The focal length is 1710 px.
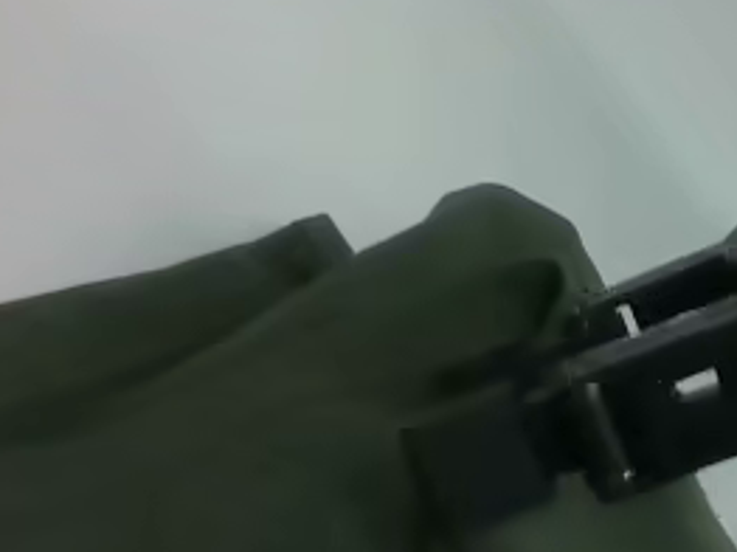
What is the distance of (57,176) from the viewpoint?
39.1cm

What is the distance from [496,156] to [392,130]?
4.1cm

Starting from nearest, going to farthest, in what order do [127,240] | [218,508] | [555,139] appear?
[218,508], [127,240], [555,139]

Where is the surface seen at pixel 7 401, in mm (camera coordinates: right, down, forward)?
(-69, 24, 331)

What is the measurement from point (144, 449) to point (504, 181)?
21.3 centimetres

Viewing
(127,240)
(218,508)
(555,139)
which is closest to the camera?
(218,508)

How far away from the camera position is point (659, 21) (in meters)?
0.654

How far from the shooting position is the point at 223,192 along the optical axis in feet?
1.385

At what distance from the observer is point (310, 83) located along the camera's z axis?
0.480 metres

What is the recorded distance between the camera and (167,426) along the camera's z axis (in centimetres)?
32.2

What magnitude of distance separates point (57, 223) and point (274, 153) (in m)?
0.082

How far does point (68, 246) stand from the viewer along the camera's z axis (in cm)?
37.8

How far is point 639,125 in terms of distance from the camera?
0.584 meters

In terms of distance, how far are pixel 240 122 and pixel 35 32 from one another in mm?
56

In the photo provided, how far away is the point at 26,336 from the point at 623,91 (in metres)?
0.300

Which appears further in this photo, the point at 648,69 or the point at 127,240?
the point at 648,69

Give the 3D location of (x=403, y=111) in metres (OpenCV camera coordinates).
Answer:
(0.010, -0.047, 0.499)

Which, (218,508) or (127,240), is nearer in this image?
(218,508)

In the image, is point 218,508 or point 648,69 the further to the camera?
point 648,69

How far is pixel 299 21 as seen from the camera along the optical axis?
0.500 m

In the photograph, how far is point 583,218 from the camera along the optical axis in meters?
0.517

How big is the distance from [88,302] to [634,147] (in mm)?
257

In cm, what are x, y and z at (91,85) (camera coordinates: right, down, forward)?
(-6.6, -4.5, 42.2)
